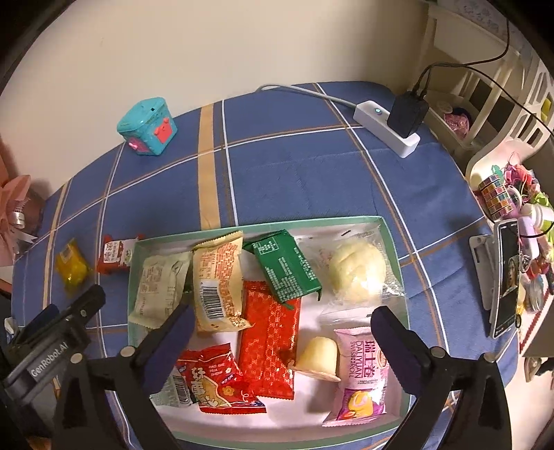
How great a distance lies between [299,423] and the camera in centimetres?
16.4

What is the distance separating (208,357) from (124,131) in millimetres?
345

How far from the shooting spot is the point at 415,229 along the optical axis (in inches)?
9.20

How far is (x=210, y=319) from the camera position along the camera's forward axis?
0.570ft

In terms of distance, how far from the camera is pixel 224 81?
0.316 meters

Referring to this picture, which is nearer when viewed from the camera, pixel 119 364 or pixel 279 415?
pixel 119 364

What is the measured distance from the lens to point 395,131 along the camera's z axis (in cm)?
25.9

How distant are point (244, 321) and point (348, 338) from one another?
9.5cm

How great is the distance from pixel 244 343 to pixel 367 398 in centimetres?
12.8

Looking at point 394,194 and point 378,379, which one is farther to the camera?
point 394,194

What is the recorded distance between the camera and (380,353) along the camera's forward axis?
0.157m

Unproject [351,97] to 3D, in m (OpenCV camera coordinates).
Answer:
(0.143, -0.292, 0.336)

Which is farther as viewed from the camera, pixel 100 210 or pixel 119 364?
pixel 100 210

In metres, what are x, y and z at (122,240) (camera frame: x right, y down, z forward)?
(-0.210, -0.004, 0.225)

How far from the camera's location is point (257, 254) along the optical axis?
0.198 meters

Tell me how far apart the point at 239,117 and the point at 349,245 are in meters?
0.291

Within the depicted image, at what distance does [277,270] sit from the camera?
18.8 cm

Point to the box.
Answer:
(393, 242)
